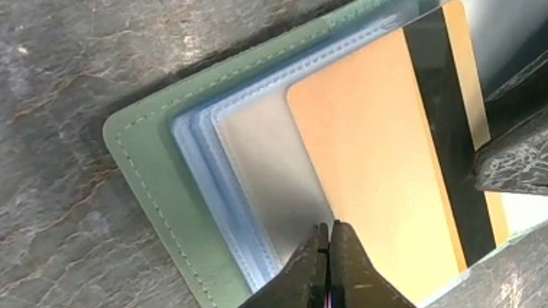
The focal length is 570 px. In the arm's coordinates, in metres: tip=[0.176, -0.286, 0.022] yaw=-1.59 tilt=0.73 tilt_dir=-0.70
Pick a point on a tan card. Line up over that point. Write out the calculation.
Tan card: pixel (372, 159)
Spot straight below the gripper: (303, 221)
Offset right in the picture ≈ 0.016 m
Offset up in the picture ≈ 0.019 m
Picture right, in the arm's axes = (cos(yaw), sin(yaw)) = (cos(-1.59), sin(-1.59)) = (-0.019, -1.000)
Picture up, in the arm's axes = (-sin(yaw), cos(yaw)) = (1.000, -0.019)
Move = offset right × picture right + offset up × picture up = 0.016 × (-0.019, -1.000) + 0.019 × (1.000, -0.019) = (0.019, -0.016) m
Goal = tip + move = (0.176, -0.286) + (0.019, -0.016) = (0.195, -0.302) m
Length of the move = √(0.019² + (-0.016)²) = 0.025 m
Lined up before moving (within 0.02 m)? 0.025 ≥ 0.02, so no
